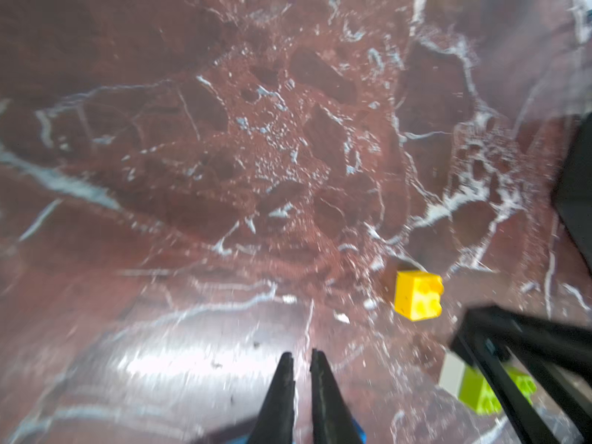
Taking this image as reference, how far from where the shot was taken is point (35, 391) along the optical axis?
120 millimetres

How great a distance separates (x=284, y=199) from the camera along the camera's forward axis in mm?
163

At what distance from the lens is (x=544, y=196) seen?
1.007 feet

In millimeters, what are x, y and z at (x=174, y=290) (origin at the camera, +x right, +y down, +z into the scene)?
(-68, 36, 141)

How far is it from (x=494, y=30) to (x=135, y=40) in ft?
1.008

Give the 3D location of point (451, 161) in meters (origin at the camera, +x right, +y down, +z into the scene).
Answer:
(0.145, -0.052, 0.227)

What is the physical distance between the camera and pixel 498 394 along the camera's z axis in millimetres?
140

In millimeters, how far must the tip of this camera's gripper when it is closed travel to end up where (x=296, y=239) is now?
83

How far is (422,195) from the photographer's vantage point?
216mm

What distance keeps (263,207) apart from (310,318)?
0.083 metres

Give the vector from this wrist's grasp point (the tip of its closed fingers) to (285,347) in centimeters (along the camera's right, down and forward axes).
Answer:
(-1.0, 3.2, 7.8)

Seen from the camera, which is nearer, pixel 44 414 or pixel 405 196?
pixel 44 414

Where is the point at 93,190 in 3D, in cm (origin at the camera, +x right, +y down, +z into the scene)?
(-9.8, -1.4, 12.2)

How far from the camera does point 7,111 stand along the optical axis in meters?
0.108

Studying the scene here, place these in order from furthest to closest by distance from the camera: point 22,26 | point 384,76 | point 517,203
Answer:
point 517,203 > point 384,76 > point 22,26

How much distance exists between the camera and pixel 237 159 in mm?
148

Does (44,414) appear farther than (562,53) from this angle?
No

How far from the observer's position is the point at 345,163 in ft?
0.590

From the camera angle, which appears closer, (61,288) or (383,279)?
(61,288)

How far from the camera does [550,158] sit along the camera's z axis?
0.304 meters

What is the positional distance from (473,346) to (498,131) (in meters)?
0.213

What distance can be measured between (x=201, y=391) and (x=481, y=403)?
0.786 ft

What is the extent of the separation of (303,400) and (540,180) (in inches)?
14.28

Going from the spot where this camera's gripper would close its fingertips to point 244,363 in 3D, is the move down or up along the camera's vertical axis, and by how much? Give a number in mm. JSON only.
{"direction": "down", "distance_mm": 36}

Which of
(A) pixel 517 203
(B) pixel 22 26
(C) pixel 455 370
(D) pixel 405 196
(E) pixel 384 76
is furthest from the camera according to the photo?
(A) pixel 517 203

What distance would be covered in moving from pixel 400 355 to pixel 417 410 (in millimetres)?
68

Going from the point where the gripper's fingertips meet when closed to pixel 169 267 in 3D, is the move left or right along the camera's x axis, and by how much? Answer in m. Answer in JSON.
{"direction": "left", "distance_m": 0.072}
